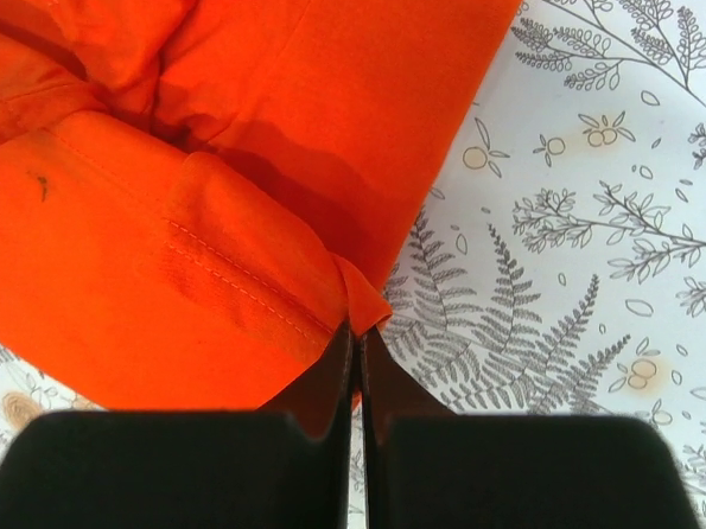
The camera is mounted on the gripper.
Compared to pixel (441, 179), how much farther from the lens is pixel (10, 146) in millimetres? Digits only. 28
Compared to pixel (653, 14), how much farther from the lens is pixel (237, 7) in millimetres? Digits only. 28
Compared to pixel (628, 464), how much farther from the lens is pixel (408, 67) in millimetres? Digits only. 128
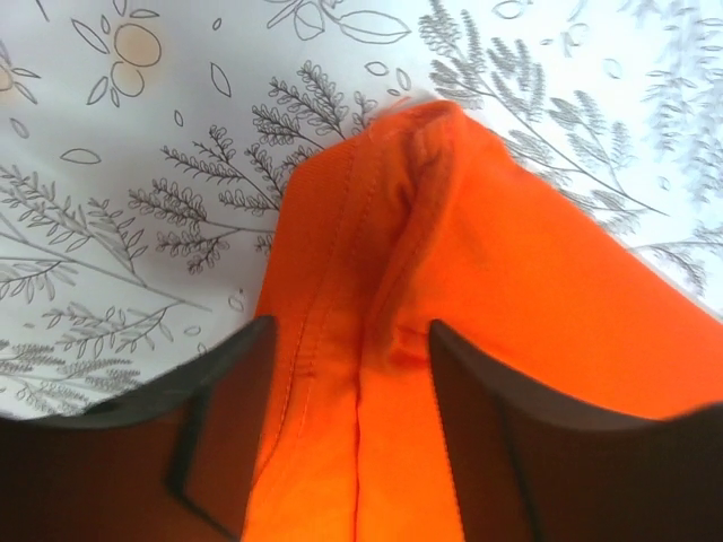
Compared to pixel (581, 35), how much farther from the lens is pixel (687, 213) in millimetres? Digits only. 29
